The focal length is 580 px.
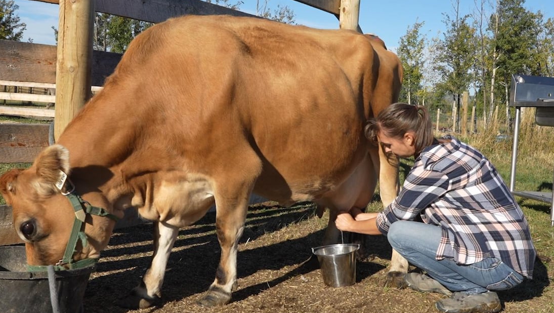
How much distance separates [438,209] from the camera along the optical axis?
3.89m

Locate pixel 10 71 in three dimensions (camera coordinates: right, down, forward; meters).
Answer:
(-1.89, -0.60, 4.07)

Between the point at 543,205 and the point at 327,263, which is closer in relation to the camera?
the point at 327,263

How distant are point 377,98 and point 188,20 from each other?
1855 millimetres

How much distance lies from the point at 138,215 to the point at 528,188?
7.14 meters

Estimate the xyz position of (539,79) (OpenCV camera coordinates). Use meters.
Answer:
(3.70, -1.08, 8.18)

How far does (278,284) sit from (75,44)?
2395 mm

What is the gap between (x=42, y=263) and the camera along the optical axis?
346 cm

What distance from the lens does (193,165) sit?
12.5ft

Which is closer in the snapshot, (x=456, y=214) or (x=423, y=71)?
(x=456, y=214)

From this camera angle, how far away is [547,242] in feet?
19.7

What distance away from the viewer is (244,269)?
4.99m

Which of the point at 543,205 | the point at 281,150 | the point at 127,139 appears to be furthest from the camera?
the point at 543,205

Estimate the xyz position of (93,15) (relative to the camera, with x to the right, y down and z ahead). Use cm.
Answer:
(-137, -105, 430)

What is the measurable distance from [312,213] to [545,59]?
2525 centimetres

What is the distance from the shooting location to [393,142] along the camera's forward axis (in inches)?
156

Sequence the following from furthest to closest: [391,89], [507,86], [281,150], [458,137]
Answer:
1. [507,86]
2. [458,137]
3. [391,89]
4. [281,150]

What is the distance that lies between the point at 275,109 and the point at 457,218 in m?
1.47

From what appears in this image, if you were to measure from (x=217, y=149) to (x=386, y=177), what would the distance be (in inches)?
72.7

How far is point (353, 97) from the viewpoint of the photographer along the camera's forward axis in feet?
15.6

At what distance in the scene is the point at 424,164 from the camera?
3801 mm

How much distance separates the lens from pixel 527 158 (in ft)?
43.7

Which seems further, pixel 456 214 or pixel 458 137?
pixel 458 137
